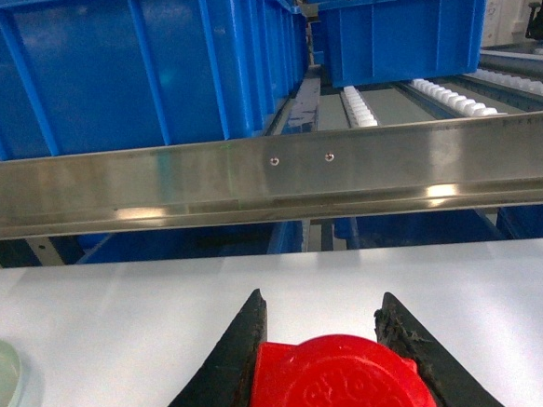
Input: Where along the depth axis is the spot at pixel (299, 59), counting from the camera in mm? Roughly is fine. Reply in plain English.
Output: Its depth is about 884 millimetres.
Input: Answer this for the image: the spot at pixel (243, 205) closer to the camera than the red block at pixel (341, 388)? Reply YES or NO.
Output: NO
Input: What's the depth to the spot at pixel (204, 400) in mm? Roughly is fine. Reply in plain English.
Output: That's 61 millimetres.
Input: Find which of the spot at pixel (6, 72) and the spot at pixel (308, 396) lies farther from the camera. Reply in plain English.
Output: The spot at pixel (6, 72) sits farther back.
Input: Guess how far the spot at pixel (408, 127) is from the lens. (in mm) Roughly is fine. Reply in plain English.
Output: It's about 352 millimetres away.
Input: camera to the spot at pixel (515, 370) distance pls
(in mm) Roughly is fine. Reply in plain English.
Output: Maybe 323 millimetres.
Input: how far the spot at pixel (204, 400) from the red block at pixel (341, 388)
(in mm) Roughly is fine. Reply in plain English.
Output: approx 23 millimetres
